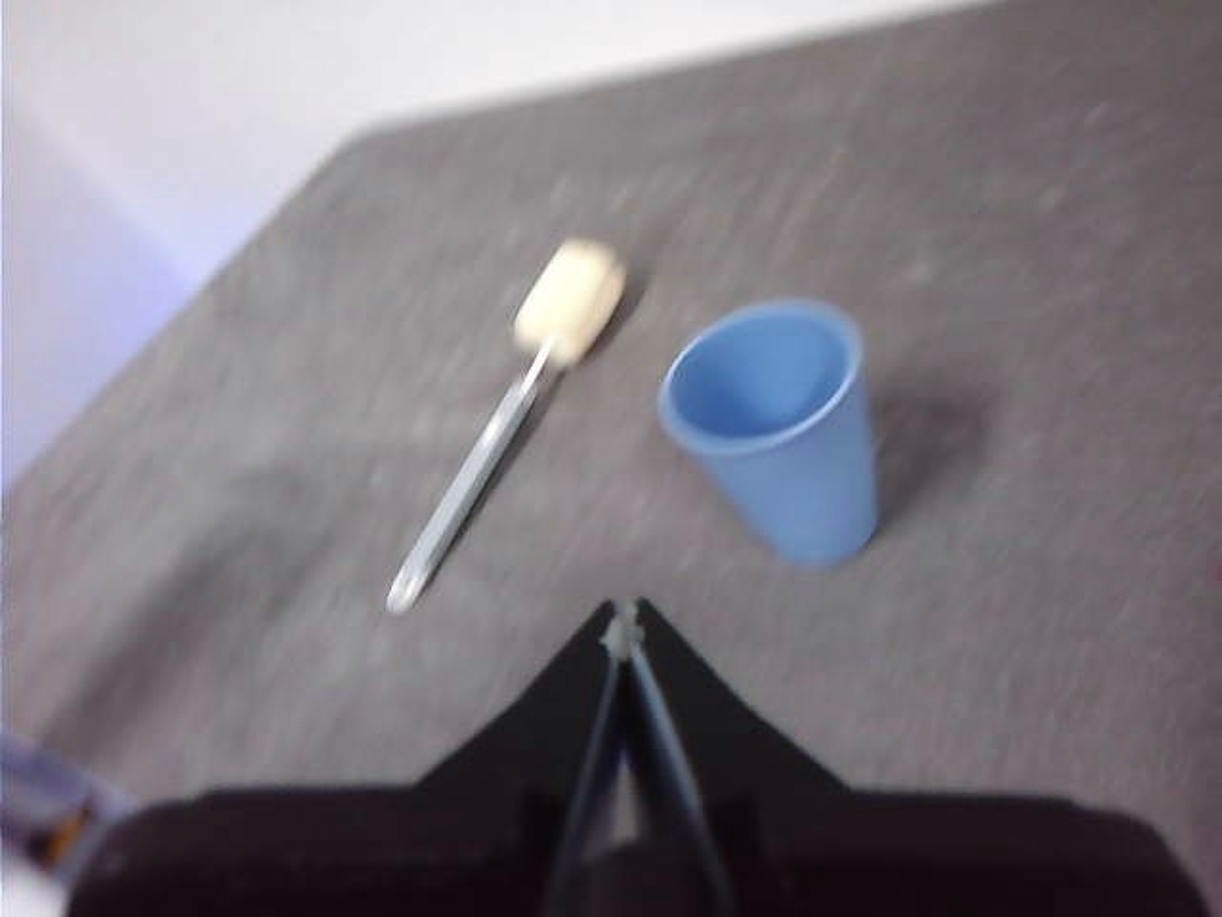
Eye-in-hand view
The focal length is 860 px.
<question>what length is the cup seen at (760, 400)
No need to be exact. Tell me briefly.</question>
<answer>Maybe 114 mm.</answer>
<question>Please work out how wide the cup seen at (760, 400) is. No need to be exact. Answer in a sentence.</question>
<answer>My estimate is 79 mm.</answer>
